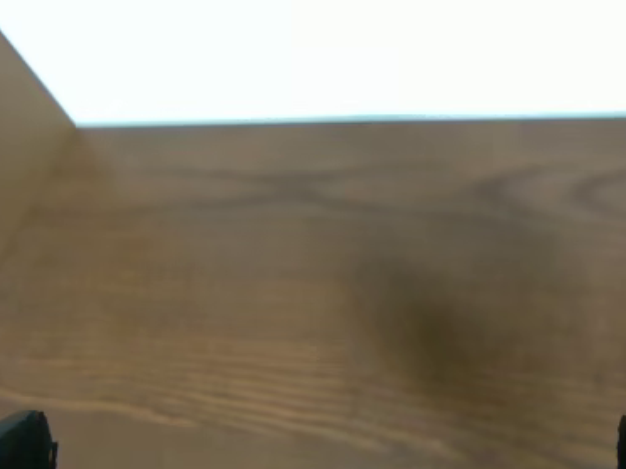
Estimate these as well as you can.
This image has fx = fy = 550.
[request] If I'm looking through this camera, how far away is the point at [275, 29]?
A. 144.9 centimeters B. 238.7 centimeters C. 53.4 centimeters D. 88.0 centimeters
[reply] C.
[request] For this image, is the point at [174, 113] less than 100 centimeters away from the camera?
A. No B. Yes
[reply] B.
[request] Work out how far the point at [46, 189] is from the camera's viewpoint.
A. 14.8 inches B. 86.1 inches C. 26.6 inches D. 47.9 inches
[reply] C.
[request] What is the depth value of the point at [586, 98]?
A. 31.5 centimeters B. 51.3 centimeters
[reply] B.
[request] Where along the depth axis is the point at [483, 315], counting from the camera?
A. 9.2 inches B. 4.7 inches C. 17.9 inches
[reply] C.
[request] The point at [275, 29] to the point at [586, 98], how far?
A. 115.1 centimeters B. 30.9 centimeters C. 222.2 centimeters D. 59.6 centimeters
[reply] B.
